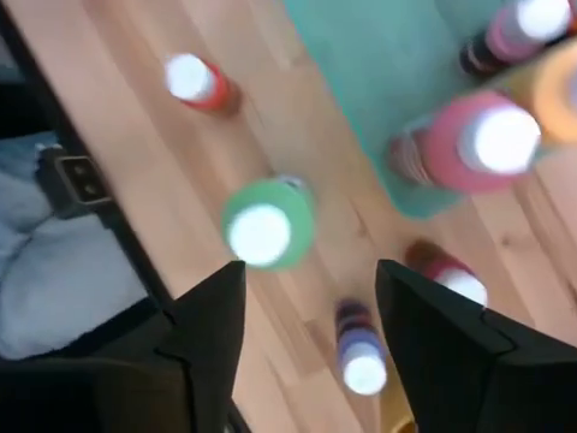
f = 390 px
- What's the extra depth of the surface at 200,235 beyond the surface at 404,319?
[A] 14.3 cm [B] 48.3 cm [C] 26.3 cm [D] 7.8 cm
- C
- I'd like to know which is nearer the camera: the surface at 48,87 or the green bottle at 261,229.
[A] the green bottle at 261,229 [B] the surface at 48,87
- A
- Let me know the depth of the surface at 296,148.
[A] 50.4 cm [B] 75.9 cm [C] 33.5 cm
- C
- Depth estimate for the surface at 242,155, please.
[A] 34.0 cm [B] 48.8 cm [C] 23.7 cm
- A
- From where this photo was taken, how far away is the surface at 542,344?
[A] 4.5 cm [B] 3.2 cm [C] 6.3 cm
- C
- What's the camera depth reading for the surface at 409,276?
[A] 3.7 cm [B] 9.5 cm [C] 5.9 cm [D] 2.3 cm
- B
